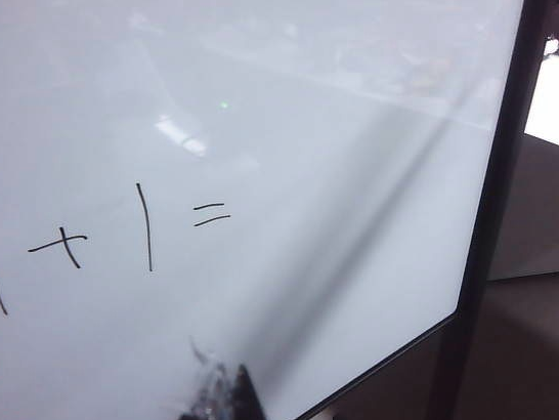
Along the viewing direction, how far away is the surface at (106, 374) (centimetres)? 35.5
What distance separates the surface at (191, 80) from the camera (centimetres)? 29.4
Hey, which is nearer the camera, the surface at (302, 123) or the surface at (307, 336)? surface at (302, 123)
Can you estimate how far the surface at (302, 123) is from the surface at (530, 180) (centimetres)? 134.5
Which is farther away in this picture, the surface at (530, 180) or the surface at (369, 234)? surface at (530, 180)
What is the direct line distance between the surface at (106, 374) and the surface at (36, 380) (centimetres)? 5.0
